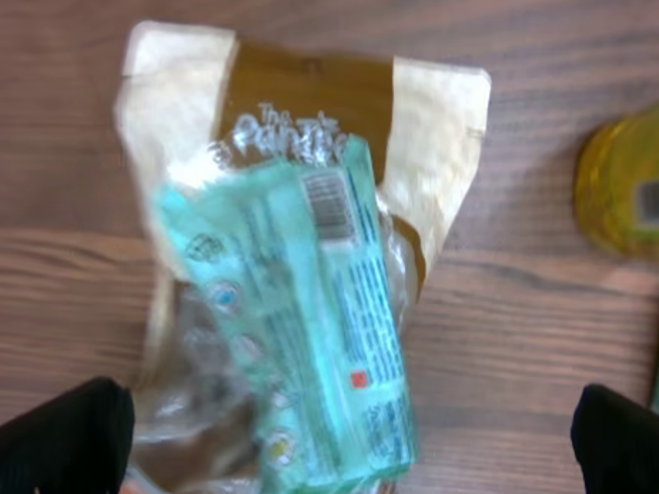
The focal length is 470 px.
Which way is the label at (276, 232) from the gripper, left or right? left
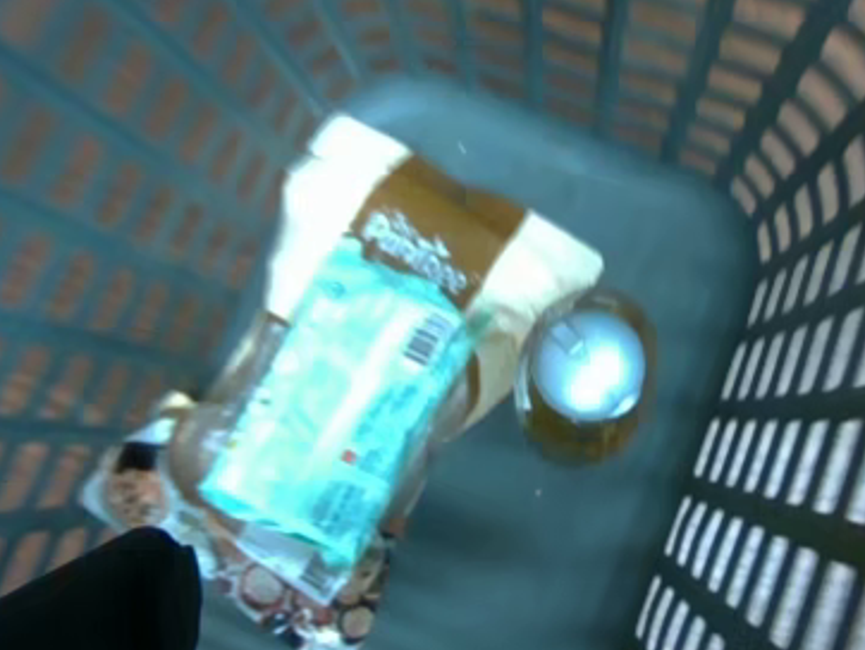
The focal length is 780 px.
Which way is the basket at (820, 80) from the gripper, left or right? right
